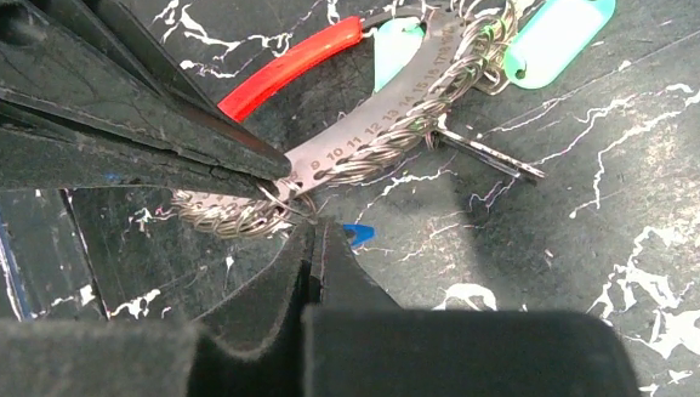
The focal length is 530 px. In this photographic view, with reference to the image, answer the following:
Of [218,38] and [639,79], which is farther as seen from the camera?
[218,38]

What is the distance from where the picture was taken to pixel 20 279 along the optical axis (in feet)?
1.136

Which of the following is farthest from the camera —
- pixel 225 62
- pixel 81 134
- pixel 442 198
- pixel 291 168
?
pixel 225 62

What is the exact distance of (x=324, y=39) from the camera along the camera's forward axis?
21.6cm

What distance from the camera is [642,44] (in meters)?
0.191

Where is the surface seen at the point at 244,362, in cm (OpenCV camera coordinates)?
(-0.9, 1.3, 4.4)

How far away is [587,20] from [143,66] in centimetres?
16.0

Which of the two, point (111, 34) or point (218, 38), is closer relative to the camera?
point (111, 34)

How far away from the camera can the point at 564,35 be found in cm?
19.9

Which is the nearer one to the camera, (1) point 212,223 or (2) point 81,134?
(2) point 81,134

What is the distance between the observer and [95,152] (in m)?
0.119

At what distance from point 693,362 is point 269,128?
199 mm

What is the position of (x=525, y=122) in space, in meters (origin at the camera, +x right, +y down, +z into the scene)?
(0.070, -0.031, 0.210)

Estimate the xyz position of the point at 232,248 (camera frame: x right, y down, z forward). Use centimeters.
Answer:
(-6.1, 2.5, 27.2)

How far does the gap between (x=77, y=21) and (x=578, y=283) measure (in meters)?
0.192

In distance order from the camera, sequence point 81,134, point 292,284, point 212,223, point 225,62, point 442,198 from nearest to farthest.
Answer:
point 292,284, point 81,134, point 212,223, point 442,198, point 225,62

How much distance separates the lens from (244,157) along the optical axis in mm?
142

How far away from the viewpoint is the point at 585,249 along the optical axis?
20.4cm

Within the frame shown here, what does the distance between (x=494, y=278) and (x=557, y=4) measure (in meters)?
0.111

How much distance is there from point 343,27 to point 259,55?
5.9cm

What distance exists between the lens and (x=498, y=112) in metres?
0.214

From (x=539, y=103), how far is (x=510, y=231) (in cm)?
5.2

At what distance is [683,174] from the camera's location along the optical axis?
189 mm
